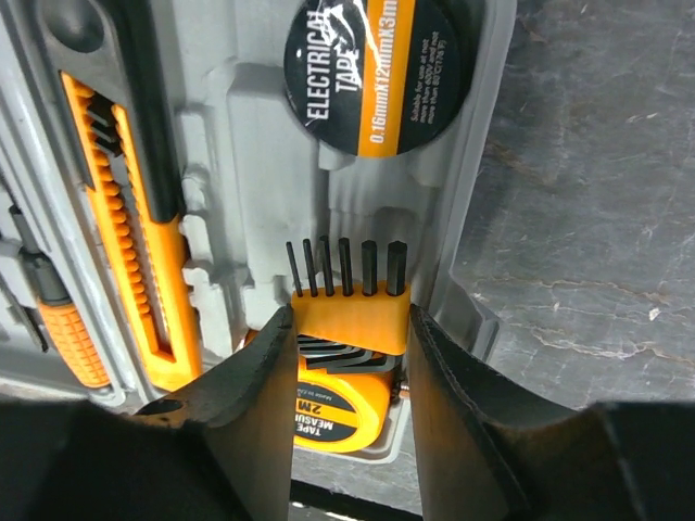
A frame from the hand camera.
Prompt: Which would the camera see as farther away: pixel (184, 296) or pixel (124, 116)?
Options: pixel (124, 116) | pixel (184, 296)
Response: pixel (184, 296)

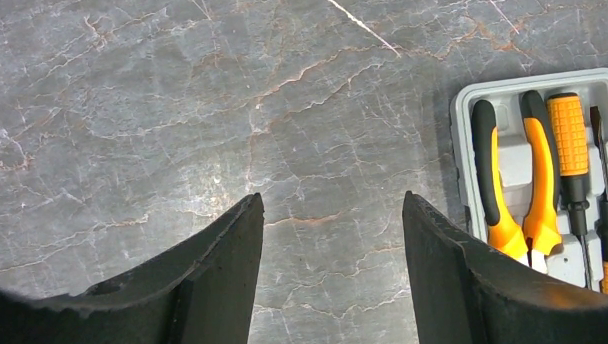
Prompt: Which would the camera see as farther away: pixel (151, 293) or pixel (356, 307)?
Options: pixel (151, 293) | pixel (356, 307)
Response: pixel (356, 307)

